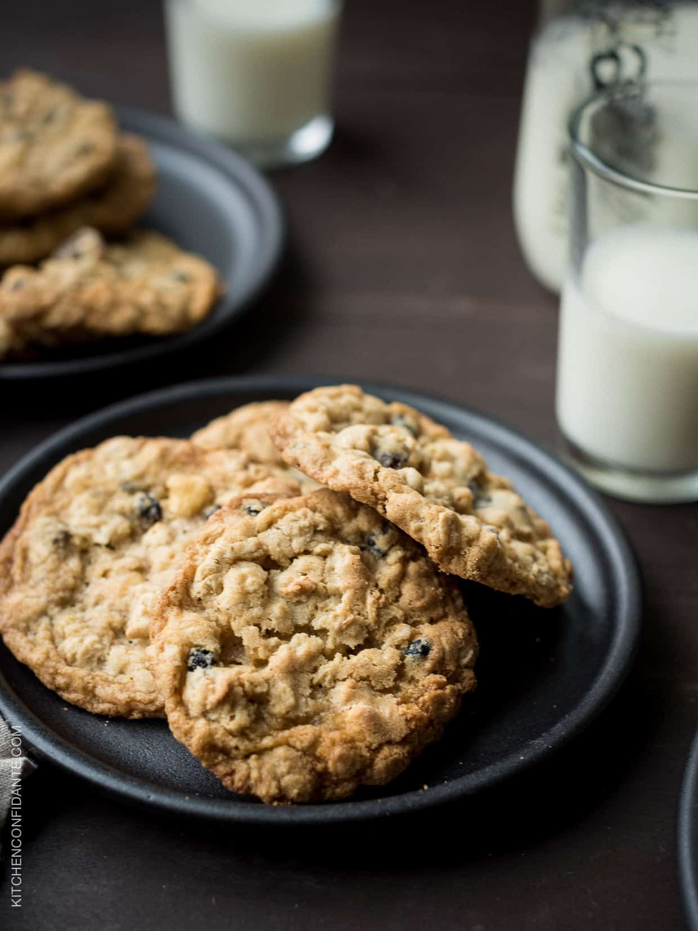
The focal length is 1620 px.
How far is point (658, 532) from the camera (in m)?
0.54
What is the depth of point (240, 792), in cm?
40.6
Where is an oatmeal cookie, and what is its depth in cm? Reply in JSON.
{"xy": [310, 648], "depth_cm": 42.4}
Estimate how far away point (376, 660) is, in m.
0.43
